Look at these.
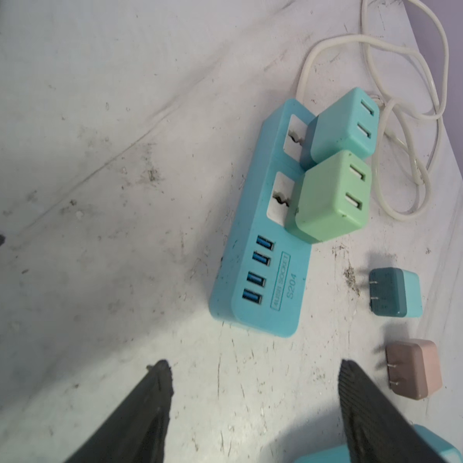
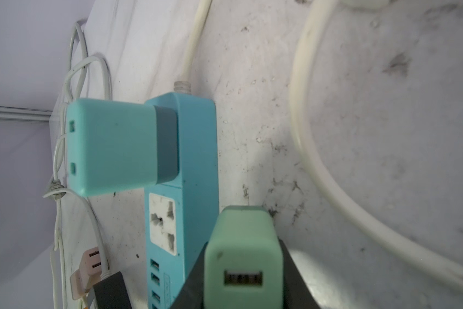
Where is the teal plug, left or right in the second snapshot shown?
left
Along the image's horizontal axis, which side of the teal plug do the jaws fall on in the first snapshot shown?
left
